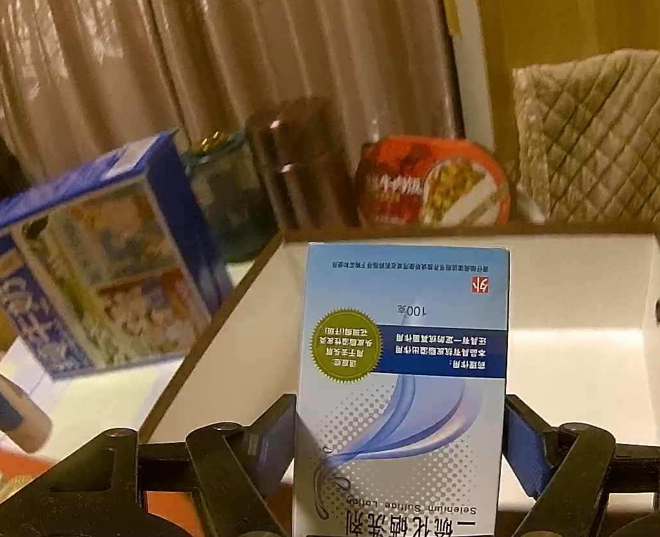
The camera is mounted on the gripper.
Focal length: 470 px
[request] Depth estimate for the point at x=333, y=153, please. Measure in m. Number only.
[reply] 0.57
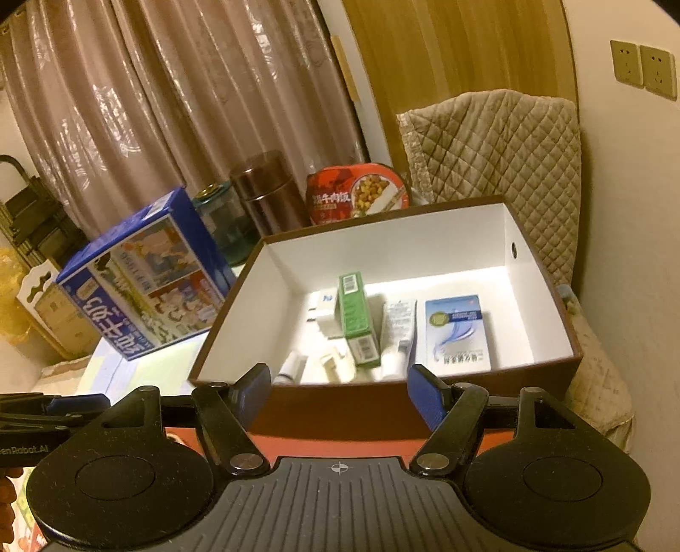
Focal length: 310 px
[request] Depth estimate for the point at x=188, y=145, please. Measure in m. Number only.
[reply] 1.26
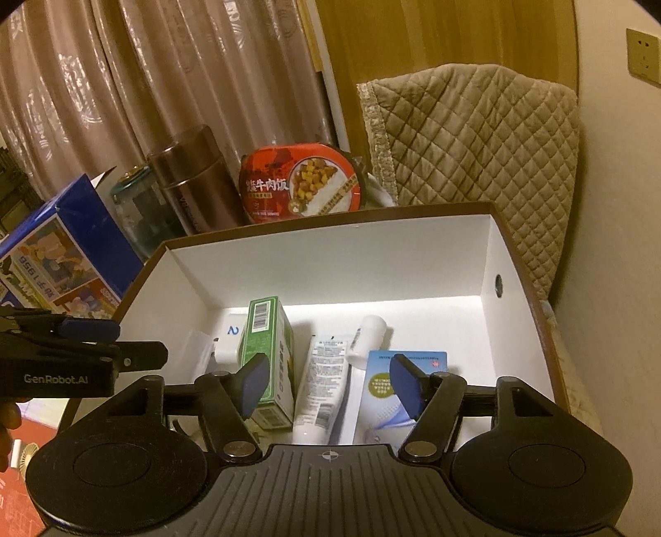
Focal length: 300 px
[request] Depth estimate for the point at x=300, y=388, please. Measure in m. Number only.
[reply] 0.27
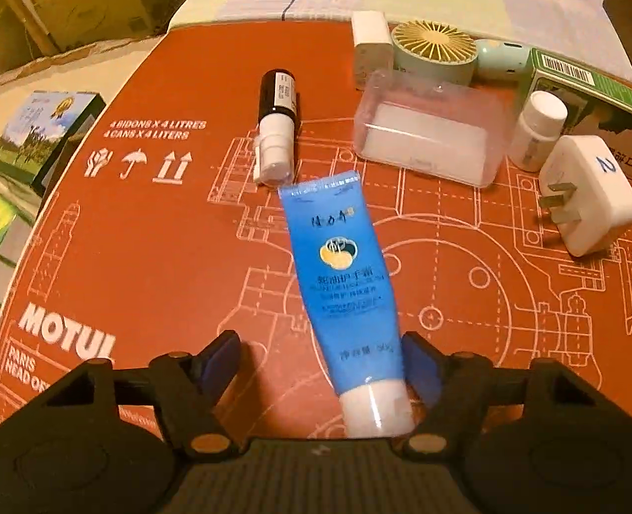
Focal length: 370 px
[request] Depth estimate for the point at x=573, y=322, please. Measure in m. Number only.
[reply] 0.16
